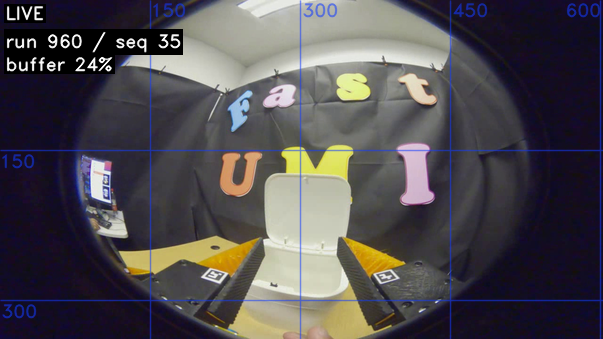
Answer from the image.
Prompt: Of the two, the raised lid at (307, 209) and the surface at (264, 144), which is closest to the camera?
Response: The raised lid at (307, 209).

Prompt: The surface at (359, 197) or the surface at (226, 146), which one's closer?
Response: The surface at (359, 197).

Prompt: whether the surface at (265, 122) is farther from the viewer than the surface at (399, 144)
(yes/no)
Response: Yes.

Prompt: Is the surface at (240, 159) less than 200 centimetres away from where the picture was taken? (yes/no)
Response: Yes.

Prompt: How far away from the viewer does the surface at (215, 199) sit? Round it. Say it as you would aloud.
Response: Eighty-nine centimetres.

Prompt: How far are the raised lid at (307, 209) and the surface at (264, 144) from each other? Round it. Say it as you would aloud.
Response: Sixty-three centimetres.

